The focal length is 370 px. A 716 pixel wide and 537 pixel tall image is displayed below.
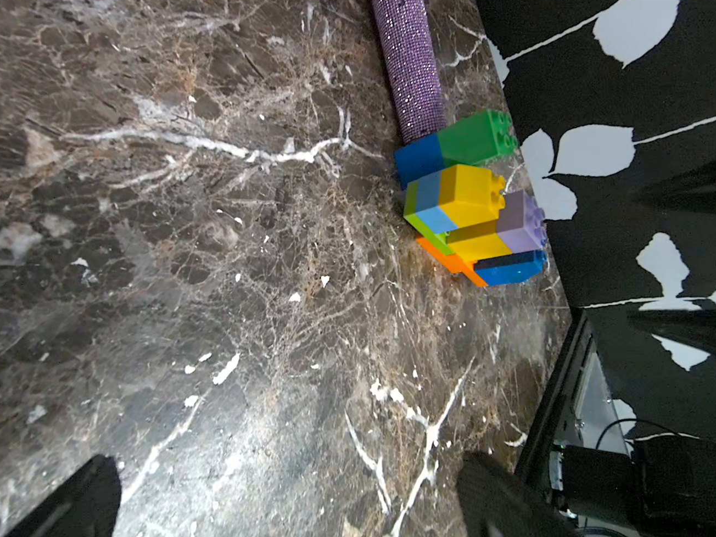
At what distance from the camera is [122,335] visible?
139 mm

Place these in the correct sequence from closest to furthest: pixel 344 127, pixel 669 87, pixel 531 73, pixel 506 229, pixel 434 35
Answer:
pixel 344 127 < pixel 506 229 < pixel 434 35 < pixel 669 87 < pixel 531 73

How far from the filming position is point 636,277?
657 mm

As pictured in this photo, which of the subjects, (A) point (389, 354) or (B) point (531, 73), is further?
(B) point (531, 73)

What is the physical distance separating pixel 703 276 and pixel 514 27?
423 mm

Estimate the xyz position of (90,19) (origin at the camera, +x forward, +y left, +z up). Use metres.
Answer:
(0.144, 0.121, 0.107)

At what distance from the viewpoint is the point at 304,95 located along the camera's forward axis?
25.0cm

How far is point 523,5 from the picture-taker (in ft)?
1.958

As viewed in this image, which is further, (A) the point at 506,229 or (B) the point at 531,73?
(B) the point at 531,73

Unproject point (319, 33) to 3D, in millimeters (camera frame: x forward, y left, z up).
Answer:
(273, 30, 165)

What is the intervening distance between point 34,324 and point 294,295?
12.9cm

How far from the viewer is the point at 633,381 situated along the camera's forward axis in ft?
2.333

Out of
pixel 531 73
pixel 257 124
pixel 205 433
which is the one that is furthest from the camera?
pixel 531 73

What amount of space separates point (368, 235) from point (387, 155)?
7.8 cm

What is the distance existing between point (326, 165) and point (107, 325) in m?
0.171

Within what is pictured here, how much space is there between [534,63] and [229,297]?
0.622 m

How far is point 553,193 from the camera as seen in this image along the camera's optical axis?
667mm

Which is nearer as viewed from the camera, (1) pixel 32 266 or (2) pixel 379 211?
(1) pixel 32 266

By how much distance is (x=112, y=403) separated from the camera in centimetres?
13.3

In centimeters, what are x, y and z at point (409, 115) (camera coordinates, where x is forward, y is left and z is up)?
(32.4, -4.0, 12.2)

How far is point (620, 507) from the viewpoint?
409 millimetres

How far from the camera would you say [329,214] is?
252 mm

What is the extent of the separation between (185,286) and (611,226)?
2.187 feet
